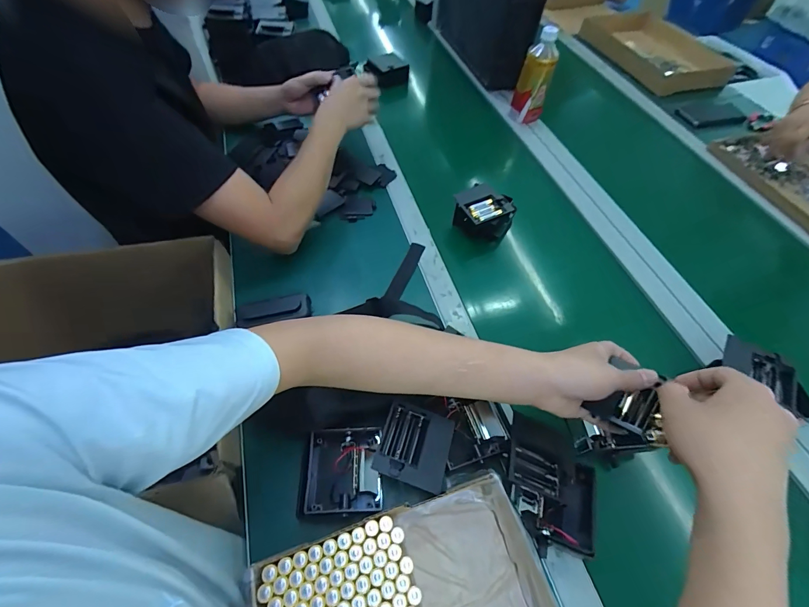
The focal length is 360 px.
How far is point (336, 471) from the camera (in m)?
0.396
